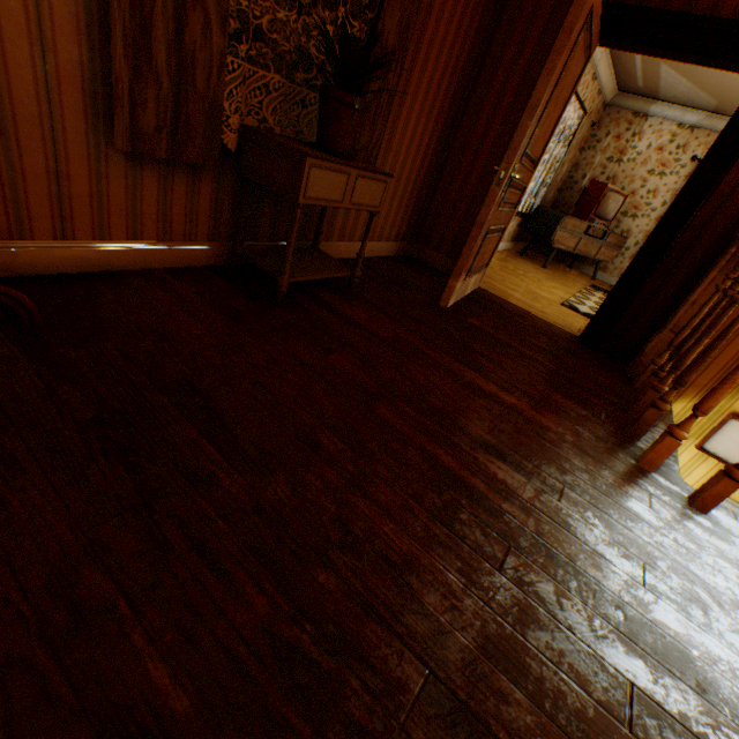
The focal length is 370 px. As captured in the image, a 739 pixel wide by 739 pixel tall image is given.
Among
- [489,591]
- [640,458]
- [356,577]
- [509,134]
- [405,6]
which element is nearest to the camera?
[356,577]

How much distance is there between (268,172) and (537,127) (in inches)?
82.3

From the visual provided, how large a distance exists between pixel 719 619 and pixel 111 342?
259 cm

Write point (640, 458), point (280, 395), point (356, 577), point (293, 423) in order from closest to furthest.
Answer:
point (356, 577) < point (293, 423) < point (280, 395) < point (640, 458)

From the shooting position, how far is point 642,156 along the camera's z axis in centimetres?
731

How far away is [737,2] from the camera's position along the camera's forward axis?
2.59 meters

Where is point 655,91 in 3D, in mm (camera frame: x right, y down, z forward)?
(5073, -4929, 6559)

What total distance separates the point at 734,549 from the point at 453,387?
1481mm

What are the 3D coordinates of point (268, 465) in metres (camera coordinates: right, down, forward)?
(-0.35, 0.34, 1.29)

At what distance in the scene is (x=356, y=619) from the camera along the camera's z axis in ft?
3.18

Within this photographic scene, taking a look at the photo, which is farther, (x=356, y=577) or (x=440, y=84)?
(x=440, y=84)

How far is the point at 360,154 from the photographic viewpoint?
2.84 metres

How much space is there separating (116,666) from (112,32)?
2129 millimetres

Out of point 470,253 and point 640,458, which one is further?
point 470,253

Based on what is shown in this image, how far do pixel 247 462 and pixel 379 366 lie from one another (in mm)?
1000

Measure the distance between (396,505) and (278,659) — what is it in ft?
1.94

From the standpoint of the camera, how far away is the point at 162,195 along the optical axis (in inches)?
80.1

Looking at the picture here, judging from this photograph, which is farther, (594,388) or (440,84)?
(440,84)

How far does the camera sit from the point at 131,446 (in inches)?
46.6

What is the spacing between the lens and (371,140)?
287 cm

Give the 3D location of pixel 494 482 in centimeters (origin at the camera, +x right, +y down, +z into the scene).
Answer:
(54, 48, 158)

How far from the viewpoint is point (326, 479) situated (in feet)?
4.32

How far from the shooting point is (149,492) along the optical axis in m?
1.08
